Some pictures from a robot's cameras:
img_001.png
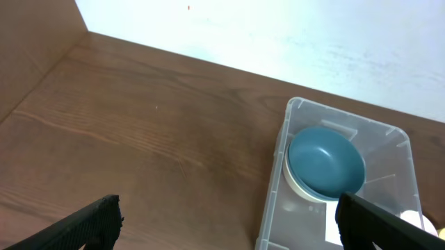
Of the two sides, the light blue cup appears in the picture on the right.
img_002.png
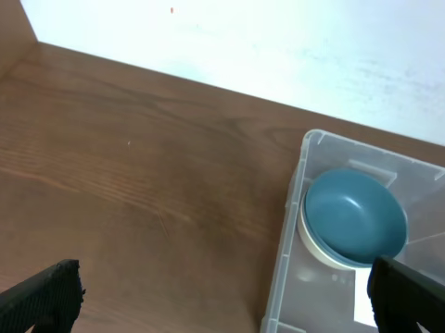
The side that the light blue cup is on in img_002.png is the right.
